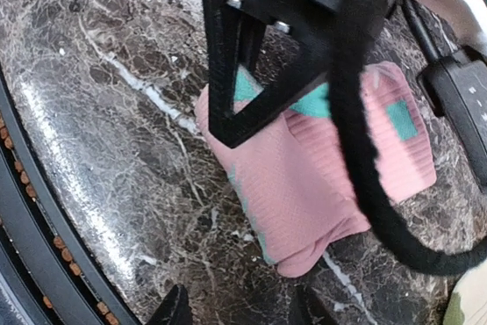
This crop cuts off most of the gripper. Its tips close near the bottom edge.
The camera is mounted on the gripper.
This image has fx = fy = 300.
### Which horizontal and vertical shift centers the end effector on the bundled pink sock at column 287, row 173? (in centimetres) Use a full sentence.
The gripper is lined up with the bundled pink sock at column 287, row 173 once it moves 1.9 cm to the right and 2.8 cm up.

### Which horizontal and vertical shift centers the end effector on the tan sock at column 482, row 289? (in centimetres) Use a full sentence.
The gripper is lined up with the tan sock at column 482, row 289 once it moves 22.4 cm to the right and 10.7 cm down.

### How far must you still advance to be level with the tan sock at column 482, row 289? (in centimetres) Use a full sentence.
Moving straight along its axis, the tool tip reaches the level of the tan sock at column 482, row 289 after 6.4 cm.

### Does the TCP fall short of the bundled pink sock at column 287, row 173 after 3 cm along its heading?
yes

